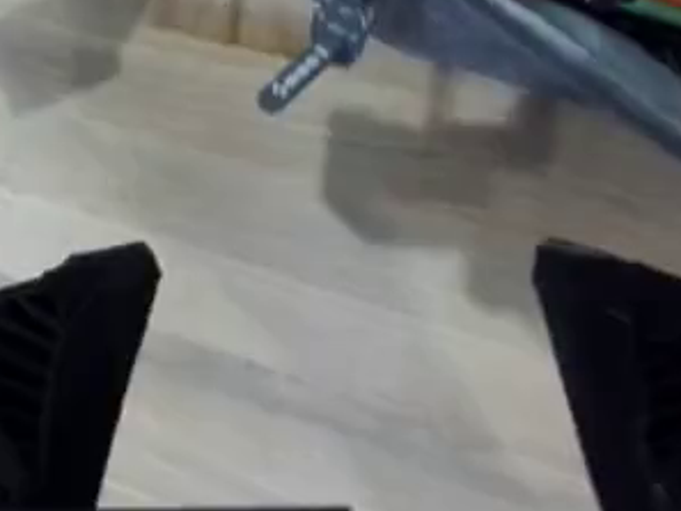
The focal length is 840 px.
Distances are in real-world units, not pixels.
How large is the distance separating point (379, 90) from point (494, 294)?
93 mm

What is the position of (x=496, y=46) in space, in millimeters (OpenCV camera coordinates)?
(46, -62, 246)

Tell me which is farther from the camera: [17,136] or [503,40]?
[17,136]

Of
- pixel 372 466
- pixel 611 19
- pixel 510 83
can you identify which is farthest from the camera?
pixel 372 466

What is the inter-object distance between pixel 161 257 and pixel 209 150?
5.8 cm

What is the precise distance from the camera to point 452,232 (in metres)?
0.332

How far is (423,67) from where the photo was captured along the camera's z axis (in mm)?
316

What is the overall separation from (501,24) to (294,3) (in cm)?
13.2

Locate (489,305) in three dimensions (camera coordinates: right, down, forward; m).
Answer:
(0.059, 0.020, 0.336)

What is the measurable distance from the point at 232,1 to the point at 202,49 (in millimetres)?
25

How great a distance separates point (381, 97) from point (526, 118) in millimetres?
56

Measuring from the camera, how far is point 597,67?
0.688 ft

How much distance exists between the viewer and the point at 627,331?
0.146 meters

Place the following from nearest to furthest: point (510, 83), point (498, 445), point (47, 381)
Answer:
point (47, 381)
point (510, 83)
point (498, 445)

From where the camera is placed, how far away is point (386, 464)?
376 mm

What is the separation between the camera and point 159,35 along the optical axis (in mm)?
350

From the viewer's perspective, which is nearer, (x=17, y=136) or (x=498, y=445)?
(x=498, y=445)

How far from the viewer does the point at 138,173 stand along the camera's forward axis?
1.227 feet

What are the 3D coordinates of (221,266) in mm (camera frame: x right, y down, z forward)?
(-53, 5, 374)

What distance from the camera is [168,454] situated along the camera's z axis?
41.8 centimetres

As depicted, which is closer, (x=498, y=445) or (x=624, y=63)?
(x=624, y=63)

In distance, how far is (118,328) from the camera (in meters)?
0.171

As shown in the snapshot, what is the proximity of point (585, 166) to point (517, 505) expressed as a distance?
0.487ft
